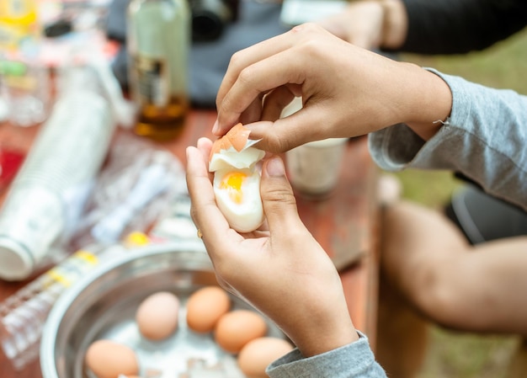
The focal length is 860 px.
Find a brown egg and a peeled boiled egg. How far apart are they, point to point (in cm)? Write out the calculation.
Brown egg: at (239, 329), depth: about 69.6 cm
Peeled boiled egg: at (237, 179), depth: about 63.8 cm
Gap across the image: about 12.0 cm
Depth gap = 69.6 - 63.8 = 5.8 cm
Total distance = sqrt(gap across the image^2 + depth gap^2) = sqrt(12.0^2 + 5.8^2) = 13.3 cm
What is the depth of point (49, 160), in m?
0.803
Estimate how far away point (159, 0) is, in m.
0.870
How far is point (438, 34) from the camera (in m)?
1.041
